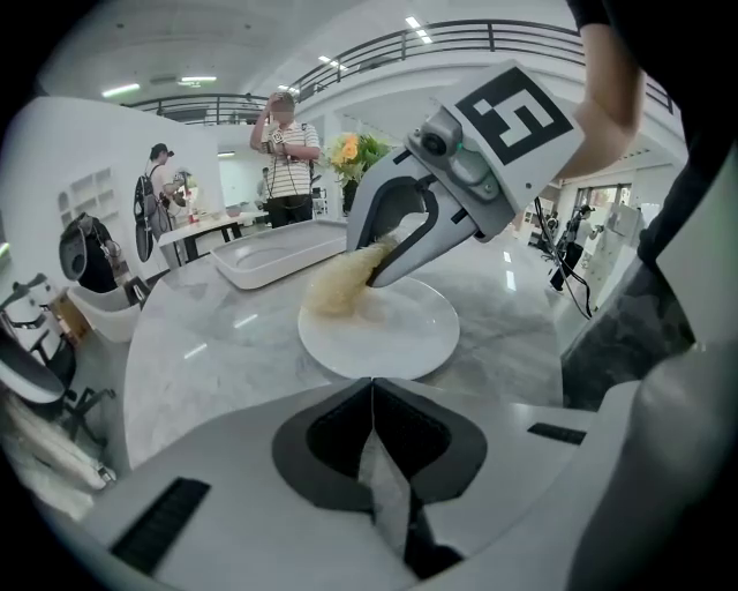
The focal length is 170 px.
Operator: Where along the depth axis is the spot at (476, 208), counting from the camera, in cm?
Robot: Roughly 10.9 cm.
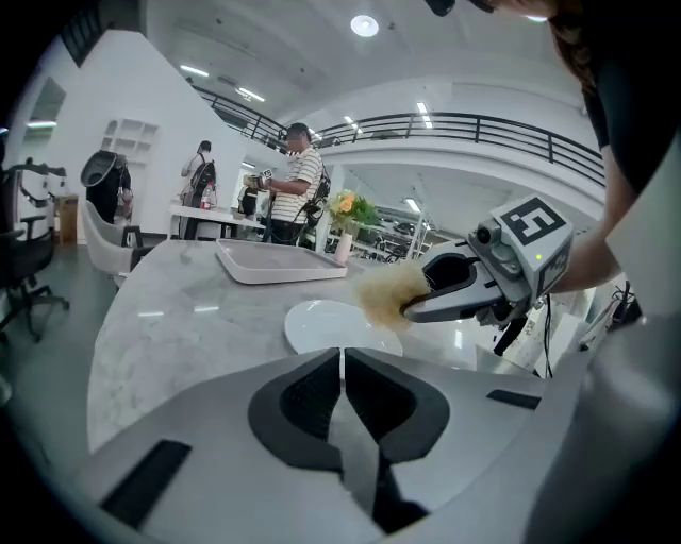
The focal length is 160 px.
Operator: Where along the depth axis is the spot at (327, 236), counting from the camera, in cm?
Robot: Roughly 356.9 cm.
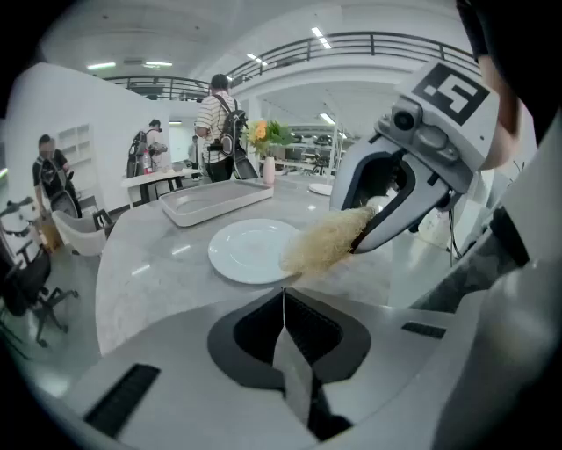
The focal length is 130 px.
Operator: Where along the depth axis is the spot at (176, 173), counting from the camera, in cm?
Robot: Roughly 100.4 cm.
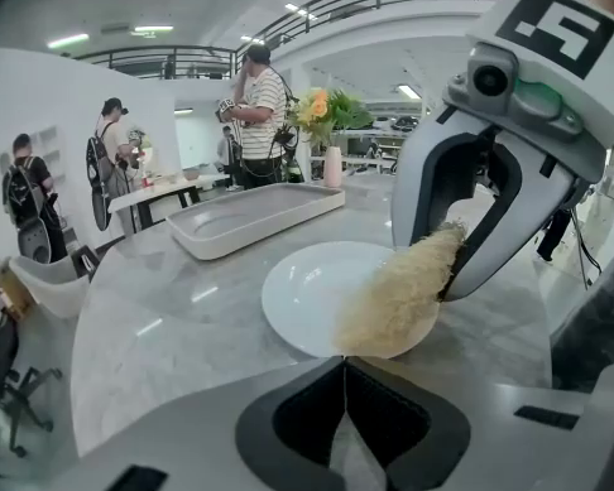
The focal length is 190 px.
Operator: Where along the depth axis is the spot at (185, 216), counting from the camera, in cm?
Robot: Roughly 37.4 cm.
